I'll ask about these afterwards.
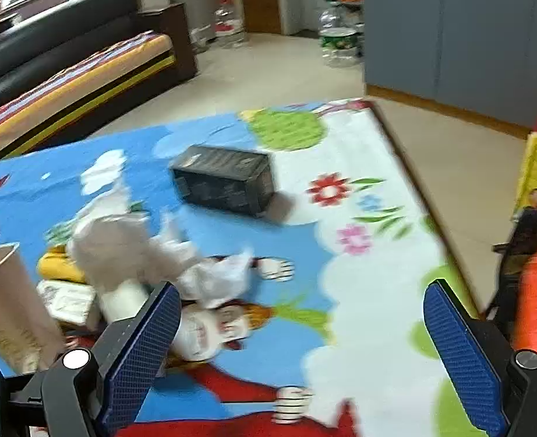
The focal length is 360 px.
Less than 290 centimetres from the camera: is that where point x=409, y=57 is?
Yes.
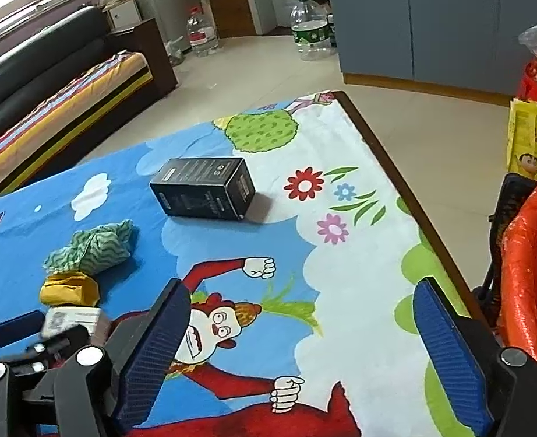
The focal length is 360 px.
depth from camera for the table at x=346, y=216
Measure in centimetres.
28 centimetres.
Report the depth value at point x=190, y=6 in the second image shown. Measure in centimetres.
295 centimetres.
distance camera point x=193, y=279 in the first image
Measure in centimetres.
23 centimetres.
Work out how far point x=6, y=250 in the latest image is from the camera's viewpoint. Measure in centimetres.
38 centimetres.
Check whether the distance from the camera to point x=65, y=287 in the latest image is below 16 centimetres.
No.
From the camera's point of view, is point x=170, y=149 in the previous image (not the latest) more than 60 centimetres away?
No.
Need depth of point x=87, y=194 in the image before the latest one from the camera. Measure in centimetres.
37 centimetres.
